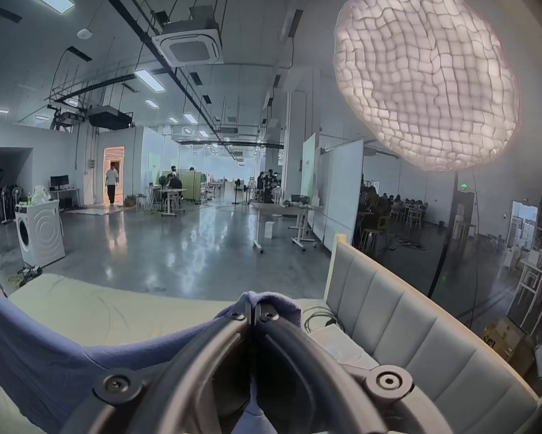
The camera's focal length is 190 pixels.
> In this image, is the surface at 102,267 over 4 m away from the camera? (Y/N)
N.
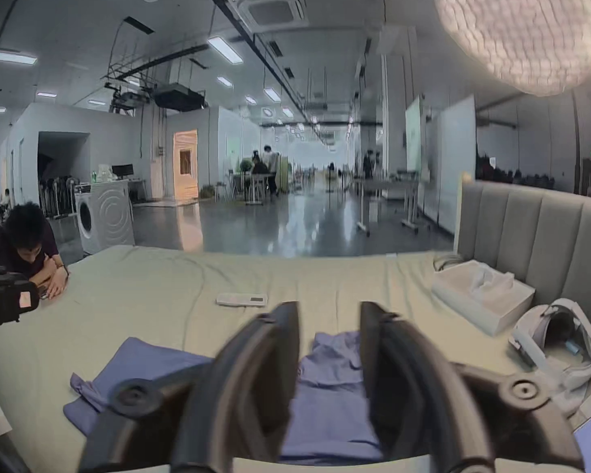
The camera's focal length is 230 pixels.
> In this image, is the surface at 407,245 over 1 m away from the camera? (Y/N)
Y.
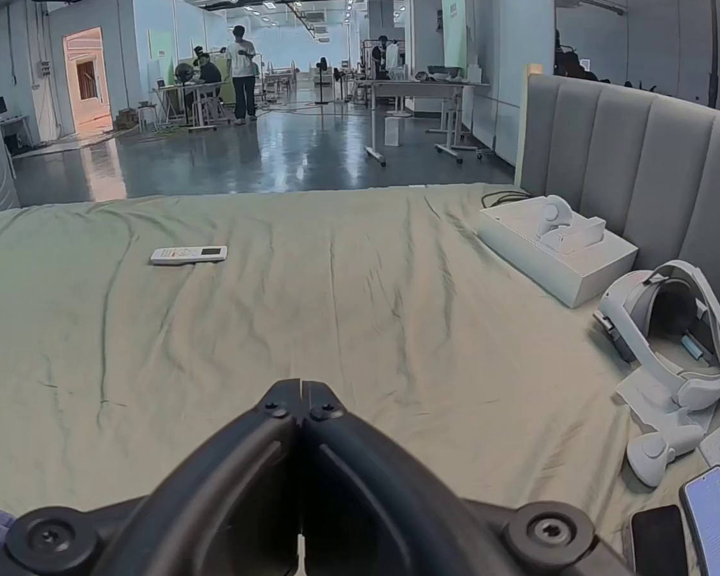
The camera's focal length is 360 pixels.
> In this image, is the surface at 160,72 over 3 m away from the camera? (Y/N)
Y.
